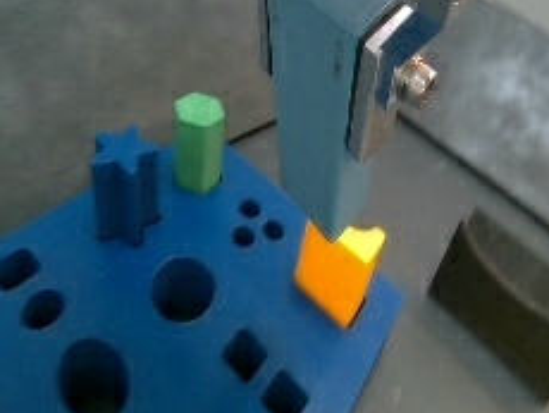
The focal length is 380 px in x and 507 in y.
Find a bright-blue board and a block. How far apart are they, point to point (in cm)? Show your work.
Bright-blue board: at (194, 349), depth ≈ 23.1 cm
Block: at (335, 275), depth ≈ 25.7 cm
Offset in the image plane ≈ 9.4 cm
Depth offset = 25.7 − 23.1 = 2.6 cm
Distance = √(offset in the image plane² + depth offset²) = √(9.4² + 2.6²) = 9.8 cm
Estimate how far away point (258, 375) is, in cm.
22.9
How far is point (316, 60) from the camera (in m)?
0.13
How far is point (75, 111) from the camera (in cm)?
33.7
